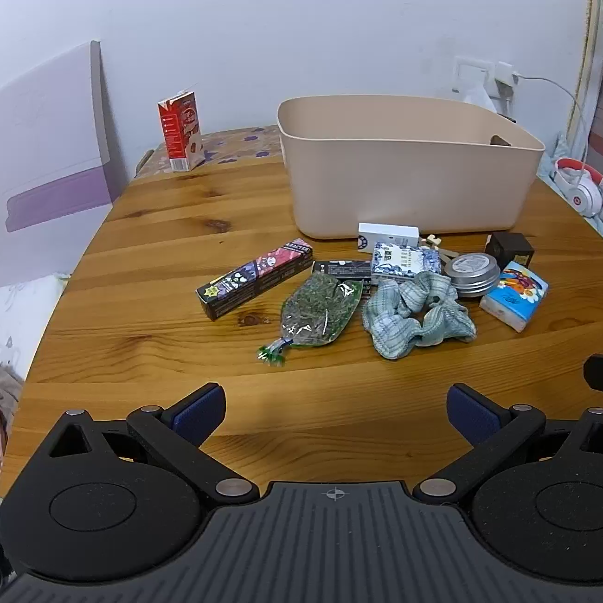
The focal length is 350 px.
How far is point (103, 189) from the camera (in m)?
0.601
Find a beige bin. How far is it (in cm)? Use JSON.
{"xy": [418, 162], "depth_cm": 28.8}
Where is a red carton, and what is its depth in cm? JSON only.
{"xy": [178, 116], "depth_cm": 43.8}
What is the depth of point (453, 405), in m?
0.126
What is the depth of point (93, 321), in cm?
28.1
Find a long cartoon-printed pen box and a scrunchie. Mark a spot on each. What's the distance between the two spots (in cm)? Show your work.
Long cartoon-printed pen box: pixel (220, 296), depth ~ 27.3 cm
Scrunchie: pixel (395, 333), depth ~ 25.0 cm
Difference across the image ~ 14.1 cm
Depth difference = 27.3 - 25.0 = 2.3 cm
Distance = sqrt(difference across the image**2 + depth difference**2) = sqrt(14.1**2 + 2.3**2) = 14.3 cm
